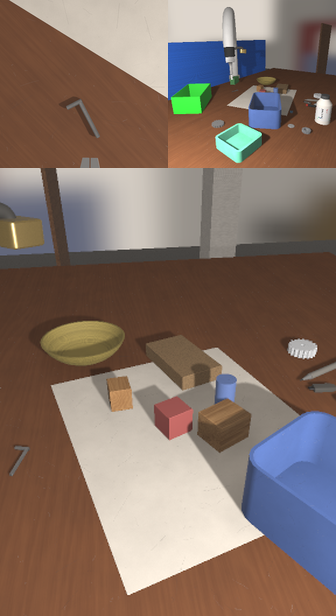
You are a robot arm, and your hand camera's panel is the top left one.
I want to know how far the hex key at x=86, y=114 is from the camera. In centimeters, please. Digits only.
24

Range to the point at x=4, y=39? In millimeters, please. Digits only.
239

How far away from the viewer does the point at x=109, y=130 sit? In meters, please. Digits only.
0.24

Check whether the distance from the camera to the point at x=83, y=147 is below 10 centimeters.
no

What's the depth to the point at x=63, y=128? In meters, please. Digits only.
0.24

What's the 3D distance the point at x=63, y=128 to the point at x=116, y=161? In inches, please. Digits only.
3

